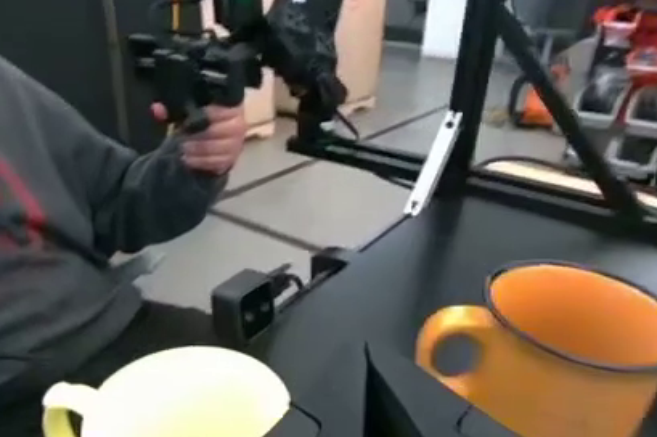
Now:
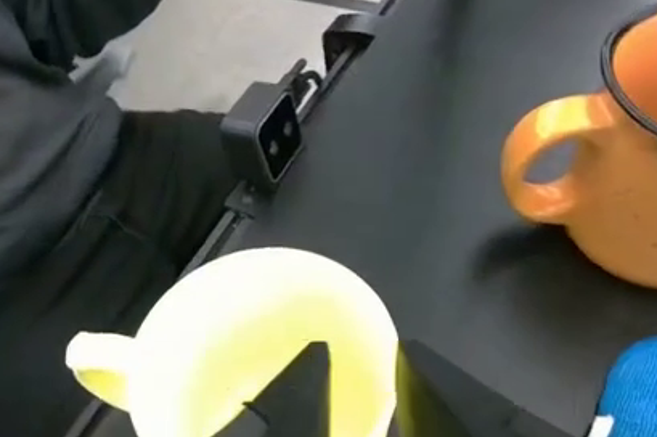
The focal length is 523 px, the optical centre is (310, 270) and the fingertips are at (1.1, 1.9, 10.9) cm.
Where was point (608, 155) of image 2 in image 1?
[489, 350]
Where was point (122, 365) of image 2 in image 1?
[85, 411]
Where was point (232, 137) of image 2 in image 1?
[218, 299]
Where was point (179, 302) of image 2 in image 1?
[145, 373]
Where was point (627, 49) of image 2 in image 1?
[501, 285]
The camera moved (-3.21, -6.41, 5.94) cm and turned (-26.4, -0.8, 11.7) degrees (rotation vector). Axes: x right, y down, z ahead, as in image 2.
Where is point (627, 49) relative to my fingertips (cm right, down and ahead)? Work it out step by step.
In image 1: (501, 285)
Lens distortion: small
Without the rotation = (501, 285) rotated by (26.4, 0.8, -11.7) degrees = (505, -18)
Parallax in x = 505 − 627 = -122 px
Pixels from centre = 505 − 310 = 195 px
Depth = (focal length × move right − pixels from centre × move ahead) / parallax = (523 × (-3.21) − 195 × 5.94) / (-122) = (-1678.83 − 1158.3) / (-122) = -2837.13 / (-122) = 23.3 cm
Right of the camera ≈ 14.3 cm
Down from the camera ≈ -10.0 cm
Offset = (right, down, depth) − fingertips = (14.3, -10.0, 23.3) − (1.1, 1.9, 10.9) = (13.2, -11.9, 12.4) cm
Is that point where the fingertips would close? no
